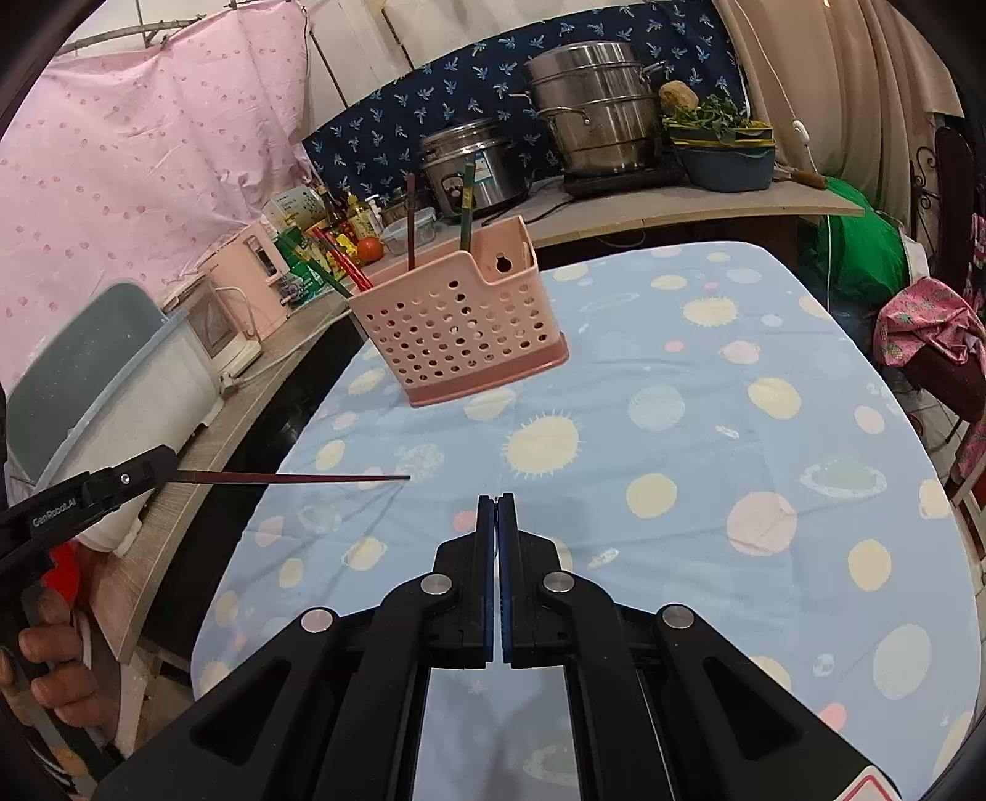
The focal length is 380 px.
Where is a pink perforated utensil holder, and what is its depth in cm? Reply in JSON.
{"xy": [468, 326], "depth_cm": 35.7}
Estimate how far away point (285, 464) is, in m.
0.448
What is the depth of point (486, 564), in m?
0.089
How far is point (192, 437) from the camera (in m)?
0.500
